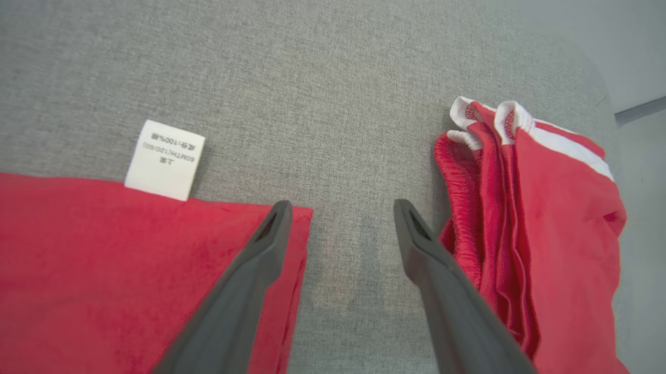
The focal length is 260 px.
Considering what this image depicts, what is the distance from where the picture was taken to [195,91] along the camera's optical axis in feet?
0.442

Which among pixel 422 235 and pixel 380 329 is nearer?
pixel 422 235

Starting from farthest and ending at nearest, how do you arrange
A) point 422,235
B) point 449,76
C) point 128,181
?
point 449,76 → point 128,181 → point 422,235

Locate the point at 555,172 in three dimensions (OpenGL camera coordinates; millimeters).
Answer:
(127, 8, -143)

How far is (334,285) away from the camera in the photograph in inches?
5.47

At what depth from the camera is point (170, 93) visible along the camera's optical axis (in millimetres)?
131

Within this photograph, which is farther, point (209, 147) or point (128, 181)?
point (209, 147)

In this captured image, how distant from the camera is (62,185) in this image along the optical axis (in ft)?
0.338

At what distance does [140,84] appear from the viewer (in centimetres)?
12.8

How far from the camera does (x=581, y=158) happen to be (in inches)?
6.33

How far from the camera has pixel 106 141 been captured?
11.9cm

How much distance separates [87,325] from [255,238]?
0.283 ft

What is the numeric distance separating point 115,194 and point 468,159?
0.605 ft

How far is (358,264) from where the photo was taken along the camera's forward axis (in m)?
0.144

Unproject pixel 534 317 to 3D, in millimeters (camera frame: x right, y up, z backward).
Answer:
(89, -58, -110)

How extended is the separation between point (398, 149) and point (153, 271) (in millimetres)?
144

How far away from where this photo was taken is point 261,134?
140 millimetres

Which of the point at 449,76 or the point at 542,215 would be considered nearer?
the point at 542,215

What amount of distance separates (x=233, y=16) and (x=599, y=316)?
0.288 meters

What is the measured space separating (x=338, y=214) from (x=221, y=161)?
0.069 meters

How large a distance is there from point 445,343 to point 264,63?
155mm

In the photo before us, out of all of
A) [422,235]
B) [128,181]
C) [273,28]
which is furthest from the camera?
[273,28]

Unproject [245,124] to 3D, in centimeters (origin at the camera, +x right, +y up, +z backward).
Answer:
(-4.7, 3.3, -13.9)
